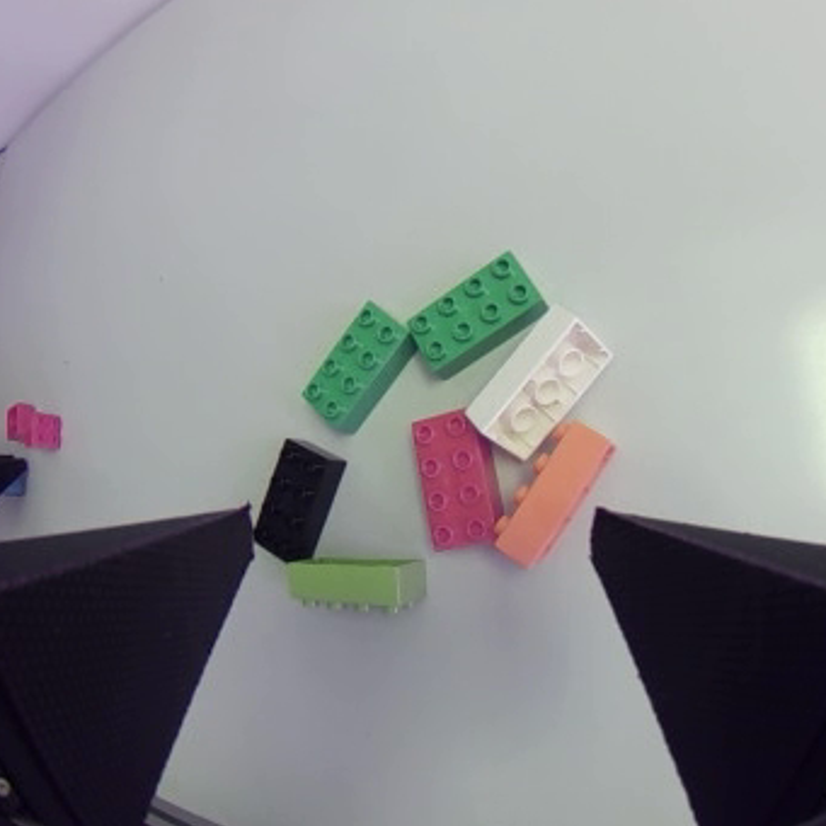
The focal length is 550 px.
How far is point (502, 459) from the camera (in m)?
0.259
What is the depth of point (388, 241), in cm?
30.9
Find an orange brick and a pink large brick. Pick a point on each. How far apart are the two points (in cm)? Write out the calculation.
Orange brick: at (529, 529), depth: about 21.8 cm
Pink large brick: at (463, 507), depth: about 24.3 cm
Offset in the image plane: about 2.6 cm
Depth offset = 24.3 - 21.8 = 2.5 cm
Total distance = sqrt(offset in the image plane^2 + depth offset^2) = sqrt(2.6^2 + 2.5^2) = 3.6 cm
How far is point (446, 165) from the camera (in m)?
0.303
